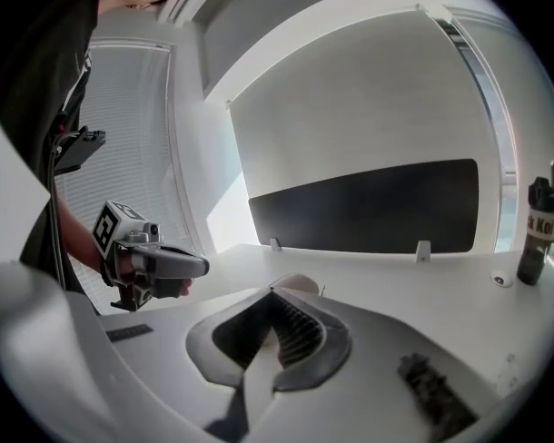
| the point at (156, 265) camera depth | 128 mm |
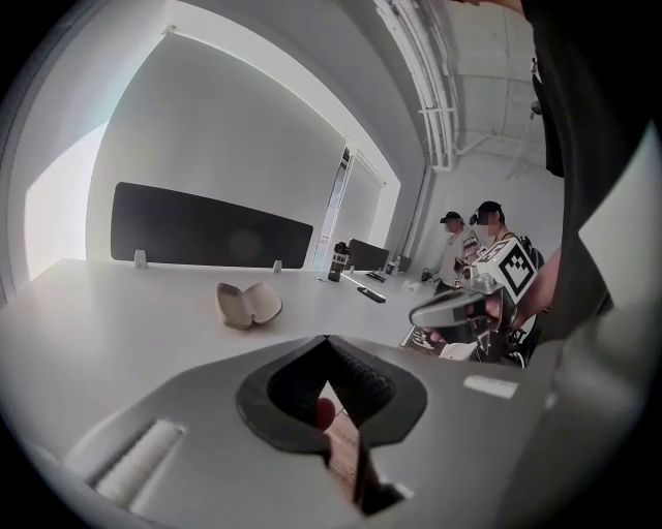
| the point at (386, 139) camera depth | 1301 mm |
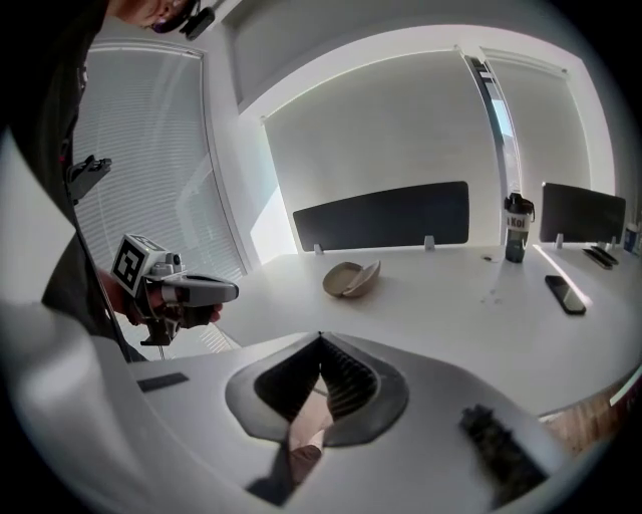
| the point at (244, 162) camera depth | 785 mm |
